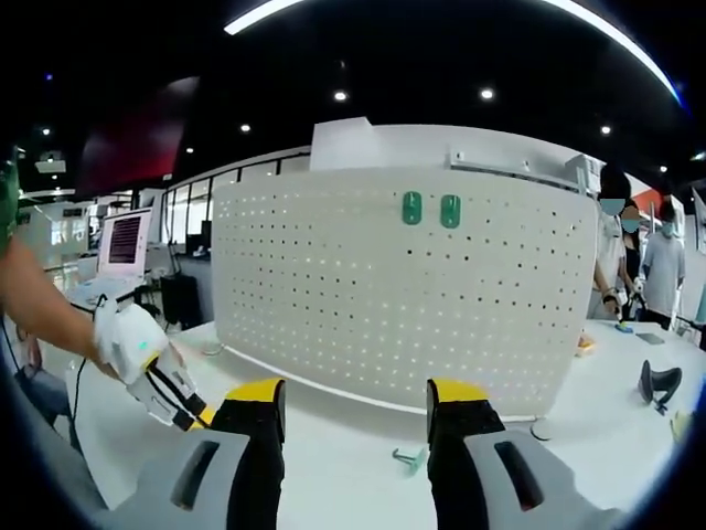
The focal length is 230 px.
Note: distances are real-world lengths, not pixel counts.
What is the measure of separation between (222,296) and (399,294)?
38.0 cm

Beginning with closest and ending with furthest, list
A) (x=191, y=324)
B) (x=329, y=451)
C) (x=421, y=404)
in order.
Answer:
(x=329, y=451)
(x=421, y=404)
(x=191, y=324)

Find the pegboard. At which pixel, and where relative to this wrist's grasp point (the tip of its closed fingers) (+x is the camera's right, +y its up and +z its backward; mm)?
(364, 299), offset (0, 17, -209)

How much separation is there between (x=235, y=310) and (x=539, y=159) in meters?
3.317

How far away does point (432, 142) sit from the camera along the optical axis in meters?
2.407

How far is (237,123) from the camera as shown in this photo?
2853 millimetres

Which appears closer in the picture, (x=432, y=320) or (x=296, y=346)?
(x=432, y=320)

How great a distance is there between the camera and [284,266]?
0.379 m

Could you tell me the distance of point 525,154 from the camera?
2.031 meters

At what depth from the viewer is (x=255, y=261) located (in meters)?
0.402

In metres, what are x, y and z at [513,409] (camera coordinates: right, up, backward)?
(0.259, -0.224, -0.272)

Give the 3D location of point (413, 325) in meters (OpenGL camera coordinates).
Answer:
(0.079, -0.073, -0.316)

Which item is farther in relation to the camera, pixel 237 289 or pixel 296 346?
pixel 237 289

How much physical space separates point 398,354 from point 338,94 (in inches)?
104.64

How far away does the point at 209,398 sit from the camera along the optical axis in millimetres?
296

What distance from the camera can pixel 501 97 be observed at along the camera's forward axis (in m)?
1.693

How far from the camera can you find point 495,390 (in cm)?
28.1

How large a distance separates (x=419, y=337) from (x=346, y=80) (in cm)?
293.9
